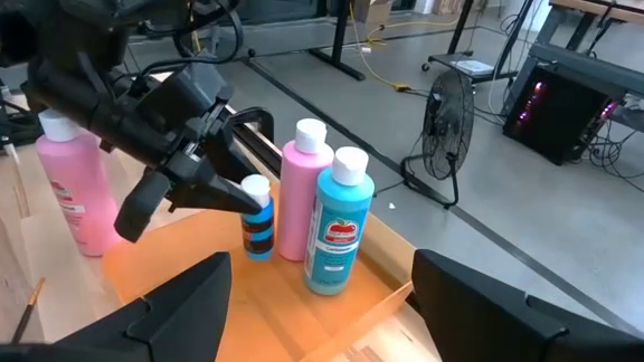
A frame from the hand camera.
Q: In this picture, the teal bottle located at (346, 183) is left of the gripper or right? Answer in JSON.
A: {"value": "right"}
Q: In this image, how far are the gripper's fingertips from the pink bottle located at (308, 154)? Measure in centimetres. Answer in JSON.
A: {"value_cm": 23.0}
Q: Estimate how much forward motion is left before the fingertips draw even with the teal bottle located at (346, 183). Measure in centimetres. Answer in JSON.
A: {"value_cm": 18.9}
